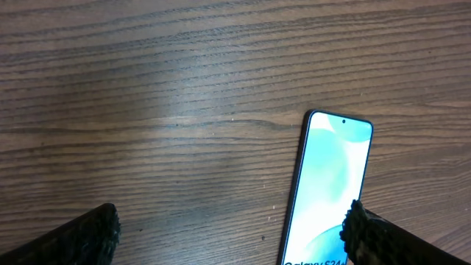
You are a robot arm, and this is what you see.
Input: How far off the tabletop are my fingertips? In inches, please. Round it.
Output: 4in
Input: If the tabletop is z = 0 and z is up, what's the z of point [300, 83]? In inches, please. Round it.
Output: 0in
